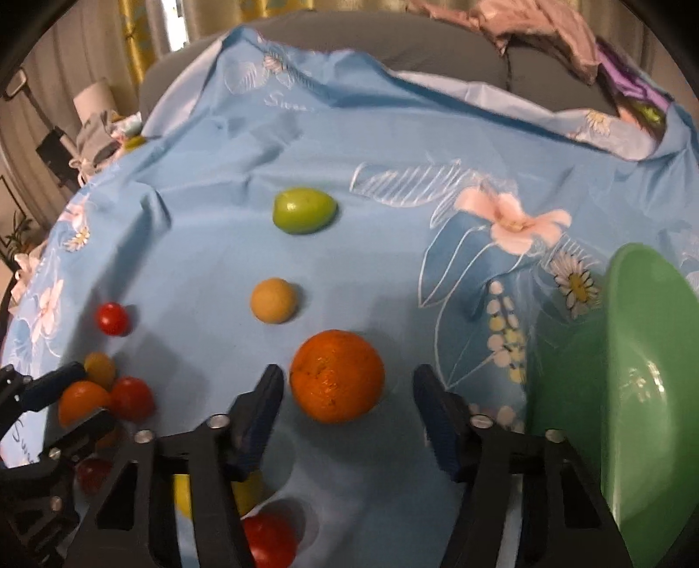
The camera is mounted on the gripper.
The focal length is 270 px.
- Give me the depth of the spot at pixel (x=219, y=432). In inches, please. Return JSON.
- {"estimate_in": 2.7}
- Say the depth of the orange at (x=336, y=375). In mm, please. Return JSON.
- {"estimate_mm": 98}
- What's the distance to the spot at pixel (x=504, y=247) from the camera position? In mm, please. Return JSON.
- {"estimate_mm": 131}
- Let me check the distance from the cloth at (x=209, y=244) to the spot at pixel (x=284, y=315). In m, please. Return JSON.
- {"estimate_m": 0.103}
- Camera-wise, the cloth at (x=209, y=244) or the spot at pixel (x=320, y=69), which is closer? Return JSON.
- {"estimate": "cloth at (x=209, y=244)"}
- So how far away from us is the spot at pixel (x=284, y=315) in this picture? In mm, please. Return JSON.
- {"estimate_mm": 145}
